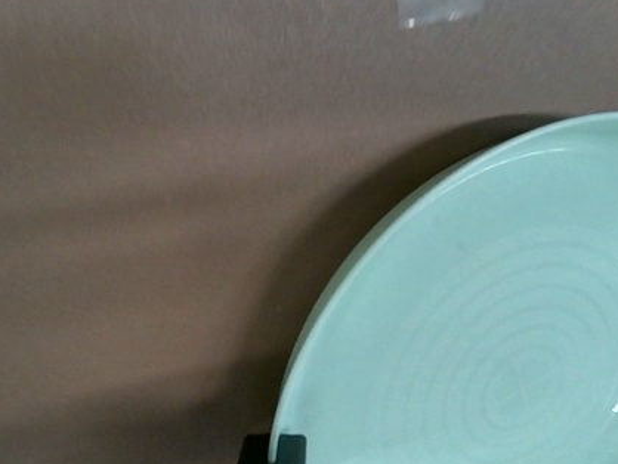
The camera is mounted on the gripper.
For this image, determine the depth of the spot at pixel (76, 64).
a: 21.9 cm b: 11.9 cm
b: 11.9 cm

Find the real distance, not the image one, between the spot at pixel (577, 52) and the spot at pixel (215, 151).
a: 30.5 cm b: 10.3 cm c: 17.7 cm d: 52.4 cm
b: 10.3 cm

I need to know which of the spot at pixel (466, 318) and the spot at pixel (215, 151) is farther from the camera.
a: the spot at pixel (466, 318) b: the spot at pixel (215, 151)
a: the spot at pixel (466, 318)

Along the viewing direction, how far away is the spot at pixel (102, 311)?
a: 13.7 cm b: 24.4 cm
a: 13.7 cm

I want to know how far the spot at pixel (466, 318) is from the spot at pixel (271, 213).
a: 3.6 cm b: 6.7 cm
b: 6.7 cm

depth check: the spot at pixel (271, 213) vs the spot at pixel (420, 415), which is farther
a: the spot at pixel (271, 213) b: the spot at pixel (420, 415)
b: the spot at pixel (420, 415)

